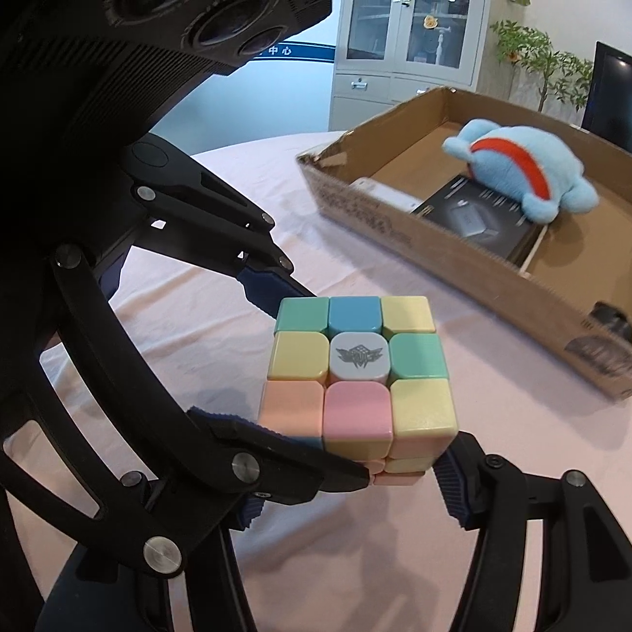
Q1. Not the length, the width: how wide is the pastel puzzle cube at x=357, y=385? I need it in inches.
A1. about 2.2 inches

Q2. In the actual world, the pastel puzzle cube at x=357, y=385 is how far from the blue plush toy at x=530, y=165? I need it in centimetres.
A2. about 28.3 centimetres

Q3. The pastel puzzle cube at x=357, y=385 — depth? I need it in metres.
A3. about 0.086 metres

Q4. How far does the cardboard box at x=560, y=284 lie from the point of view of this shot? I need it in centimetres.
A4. about 26.3 centimetres

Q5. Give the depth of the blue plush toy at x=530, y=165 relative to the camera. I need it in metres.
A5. about 0.228 metres

